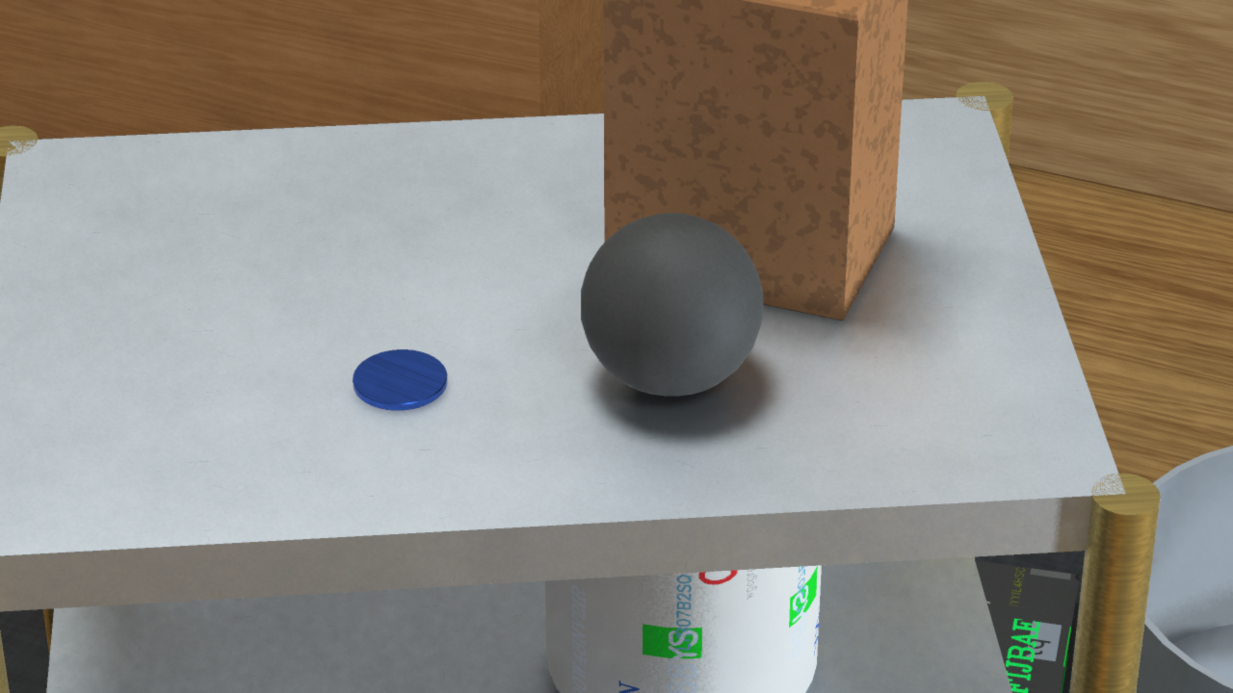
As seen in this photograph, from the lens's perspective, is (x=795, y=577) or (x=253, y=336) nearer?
(x=253, y=336)

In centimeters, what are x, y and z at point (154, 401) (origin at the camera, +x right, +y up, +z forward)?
(-10.9, -1.3, 74.4)

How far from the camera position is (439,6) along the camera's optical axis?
210.1 cm

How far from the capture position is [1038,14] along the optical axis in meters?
2.75

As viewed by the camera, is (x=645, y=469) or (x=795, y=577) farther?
(x=795, y=577)

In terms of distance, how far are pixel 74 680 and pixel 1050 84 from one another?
2.02 meters

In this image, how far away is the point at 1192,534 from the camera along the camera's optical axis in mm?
1279

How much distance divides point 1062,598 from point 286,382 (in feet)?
2.06

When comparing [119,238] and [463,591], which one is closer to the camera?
[119,238]

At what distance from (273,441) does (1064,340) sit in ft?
0.63

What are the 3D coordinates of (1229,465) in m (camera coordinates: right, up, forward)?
(0.246, -0.048, 1.268)

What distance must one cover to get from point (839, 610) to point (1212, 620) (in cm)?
46.3

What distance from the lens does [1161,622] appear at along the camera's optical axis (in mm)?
1294

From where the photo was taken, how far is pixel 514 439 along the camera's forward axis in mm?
732

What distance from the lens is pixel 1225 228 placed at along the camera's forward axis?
276.8 centimetres

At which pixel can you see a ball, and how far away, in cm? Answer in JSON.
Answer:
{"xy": [671, 304], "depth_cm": 71.7}

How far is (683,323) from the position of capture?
2.355 feet

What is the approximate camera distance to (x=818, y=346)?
76.2 centimetres
